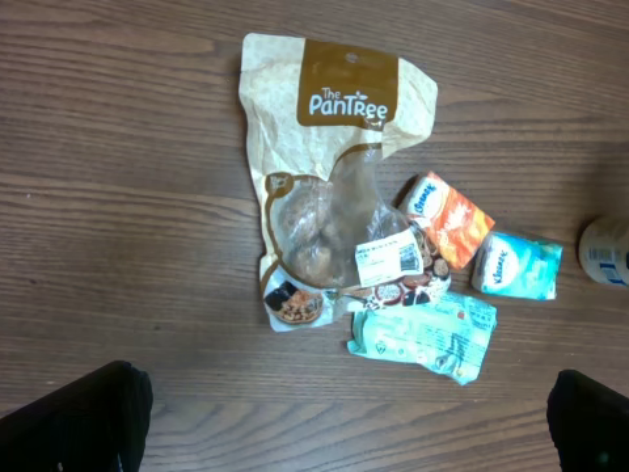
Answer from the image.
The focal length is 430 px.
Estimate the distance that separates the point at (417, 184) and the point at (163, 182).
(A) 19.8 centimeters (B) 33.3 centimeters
(A)

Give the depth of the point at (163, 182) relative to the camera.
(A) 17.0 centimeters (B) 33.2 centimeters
(B)

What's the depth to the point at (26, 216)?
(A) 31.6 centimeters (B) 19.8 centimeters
(A)

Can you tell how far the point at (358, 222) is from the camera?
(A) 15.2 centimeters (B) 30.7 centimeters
(B)

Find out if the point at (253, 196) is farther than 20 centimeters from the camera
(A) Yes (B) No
(A)

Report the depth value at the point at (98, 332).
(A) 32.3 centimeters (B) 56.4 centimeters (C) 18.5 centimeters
(A)

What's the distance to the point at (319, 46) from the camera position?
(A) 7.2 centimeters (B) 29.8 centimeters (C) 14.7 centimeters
(B)

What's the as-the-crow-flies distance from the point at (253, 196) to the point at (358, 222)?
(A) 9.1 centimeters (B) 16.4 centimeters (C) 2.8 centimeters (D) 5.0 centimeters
(A)

